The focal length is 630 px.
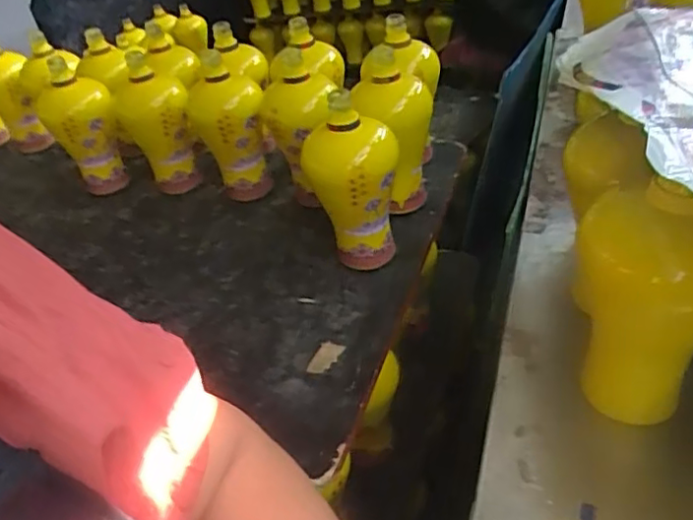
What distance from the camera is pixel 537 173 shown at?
73.2 centimetres

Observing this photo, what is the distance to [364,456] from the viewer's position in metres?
0.761

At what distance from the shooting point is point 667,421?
17.82 inches

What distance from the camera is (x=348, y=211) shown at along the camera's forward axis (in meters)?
0.673

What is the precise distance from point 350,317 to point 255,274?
139 millimetres

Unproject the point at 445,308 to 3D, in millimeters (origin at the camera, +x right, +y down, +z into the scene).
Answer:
(153, 75, 974)

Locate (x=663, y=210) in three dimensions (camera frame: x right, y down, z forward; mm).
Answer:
(187, -29, 373)

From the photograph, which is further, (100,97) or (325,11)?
(325,11)

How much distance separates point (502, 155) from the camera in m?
1.288

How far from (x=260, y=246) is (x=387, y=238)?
0.545 feet

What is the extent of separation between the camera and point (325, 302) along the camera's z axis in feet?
2.322

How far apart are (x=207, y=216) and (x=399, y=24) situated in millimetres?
361

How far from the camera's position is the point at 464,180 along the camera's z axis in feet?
4.703

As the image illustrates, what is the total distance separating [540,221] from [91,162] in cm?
61.7

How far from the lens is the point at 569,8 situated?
1002 millimetres

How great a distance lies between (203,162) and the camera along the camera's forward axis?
97.4 centimetres

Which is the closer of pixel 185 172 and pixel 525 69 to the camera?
pixel 185 172

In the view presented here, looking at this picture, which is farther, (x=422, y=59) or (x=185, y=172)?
(x=185, y=172)

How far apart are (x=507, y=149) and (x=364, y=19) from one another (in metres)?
0.650

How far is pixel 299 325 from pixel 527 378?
26.8cm

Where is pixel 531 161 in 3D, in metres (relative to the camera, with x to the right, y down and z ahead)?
(0.209, -0.112, 0.714)

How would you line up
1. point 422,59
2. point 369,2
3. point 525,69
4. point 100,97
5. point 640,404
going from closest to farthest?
1. point 640,404
2. point 422,59
3. point 100,97
4. point 525,69
5. point 369,2

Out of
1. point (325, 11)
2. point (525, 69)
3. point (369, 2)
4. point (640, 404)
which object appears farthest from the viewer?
point (325, 11)
